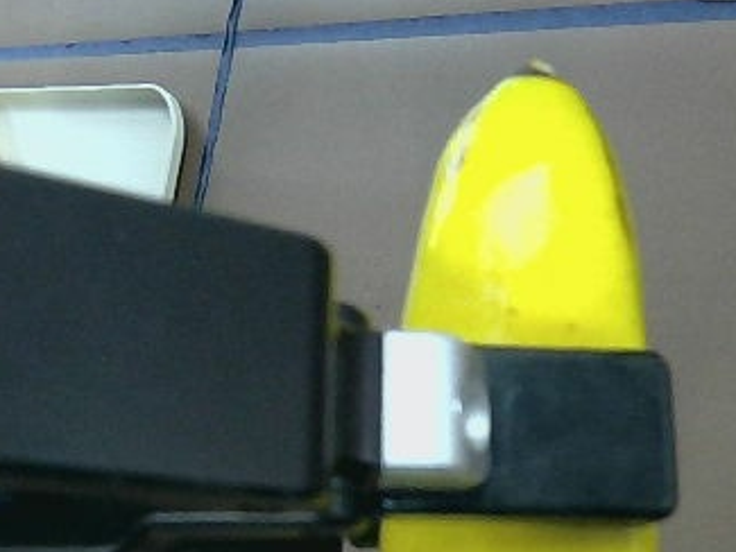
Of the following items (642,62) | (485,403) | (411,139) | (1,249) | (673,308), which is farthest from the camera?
(411,139)

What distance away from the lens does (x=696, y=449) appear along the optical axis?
0.405m

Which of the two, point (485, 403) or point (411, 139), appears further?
point (411, 139)

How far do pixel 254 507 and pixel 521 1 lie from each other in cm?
44.2

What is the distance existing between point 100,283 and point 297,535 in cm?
4.1

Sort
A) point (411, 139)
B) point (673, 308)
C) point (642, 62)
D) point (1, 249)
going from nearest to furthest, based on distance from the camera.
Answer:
point (1, 249) → point (673, 308) → point (642, 62) → point (411, 139)

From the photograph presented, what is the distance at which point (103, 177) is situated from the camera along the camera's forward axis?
0.688 metres

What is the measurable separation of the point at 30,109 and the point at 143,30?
0.122 metres

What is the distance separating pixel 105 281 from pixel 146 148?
59.6cm

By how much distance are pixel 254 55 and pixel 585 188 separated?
0.503 metres

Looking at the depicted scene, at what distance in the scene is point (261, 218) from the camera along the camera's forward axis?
1.930 ft

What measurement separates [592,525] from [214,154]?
0.524m

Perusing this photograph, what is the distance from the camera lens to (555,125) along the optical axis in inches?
5.43

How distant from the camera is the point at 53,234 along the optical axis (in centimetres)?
8.3

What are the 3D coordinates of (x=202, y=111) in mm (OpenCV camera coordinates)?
(-98, -97, 636)

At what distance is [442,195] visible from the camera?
14.1cm

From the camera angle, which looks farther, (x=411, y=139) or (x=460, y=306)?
(x=411, y=139)

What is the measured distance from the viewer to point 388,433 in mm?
107

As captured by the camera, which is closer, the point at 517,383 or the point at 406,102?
the point at 517,383

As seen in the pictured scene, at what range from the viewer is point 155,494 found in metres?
0.084

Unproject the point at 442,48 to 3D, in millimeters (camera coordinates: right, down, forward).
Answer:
(37, -111, 526)

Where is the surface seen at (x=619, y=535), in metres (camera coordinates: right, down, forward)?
(0.030, 0.031, 0.123)

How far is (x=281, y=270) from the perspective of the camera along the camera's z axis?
88 millimetres
